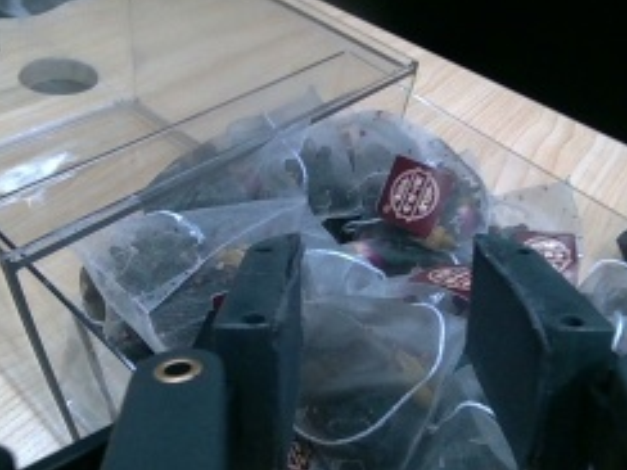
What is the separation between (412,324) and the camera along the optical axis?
12.3cm

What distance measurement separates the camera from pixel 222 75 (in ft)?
0.93

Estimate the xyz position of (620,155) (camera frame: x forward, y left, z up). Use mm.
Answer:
(398, -223, 58)

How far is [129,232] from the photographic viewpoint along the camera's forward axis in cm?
13.1

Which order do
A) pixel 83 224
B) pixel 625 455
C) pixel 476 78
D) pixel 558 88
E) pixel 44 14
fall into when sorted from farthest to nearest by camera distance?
1. pixel 558 88
2. pixel 476 78
3. pixel 44 14
4. pixel 83 224
5. pixel 625 455

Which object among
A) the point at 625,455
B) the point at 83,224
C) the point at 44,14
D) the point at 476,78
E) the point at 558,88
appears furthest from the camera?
the point at 558,88

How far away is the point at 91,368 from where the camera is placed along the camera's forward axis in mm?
130

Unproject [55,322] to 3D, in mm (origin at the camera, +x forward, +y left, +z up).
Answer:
(128, 59, -20)

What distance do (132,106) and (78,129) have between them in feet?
0.12

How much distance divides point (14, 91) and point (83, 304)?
211 millimetres

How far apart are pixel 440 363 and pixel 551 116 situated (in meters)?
0.36

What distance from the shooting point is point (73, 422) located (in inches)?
6.47

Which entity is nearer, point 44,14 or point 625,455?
point 625,455

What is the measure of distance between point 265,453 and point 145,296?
57 mm

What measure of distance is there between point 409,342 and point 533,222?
0.297 feet

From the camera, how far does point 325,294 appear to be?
142 mm

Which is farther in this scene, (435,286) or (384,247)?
(384,247)

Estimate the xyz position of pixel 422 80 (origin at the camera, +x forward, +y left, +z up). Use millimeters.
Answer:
(436, -85, 120)

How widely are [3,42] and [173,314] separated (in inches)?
8.68

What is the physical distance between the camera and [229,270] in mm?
128

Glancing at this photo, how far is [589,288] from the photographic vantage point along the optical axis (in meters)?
0.17

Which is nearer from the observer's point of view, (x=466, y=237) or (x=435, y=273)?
(x=435, y=273)

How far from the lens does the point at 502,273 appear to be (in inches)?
3.42
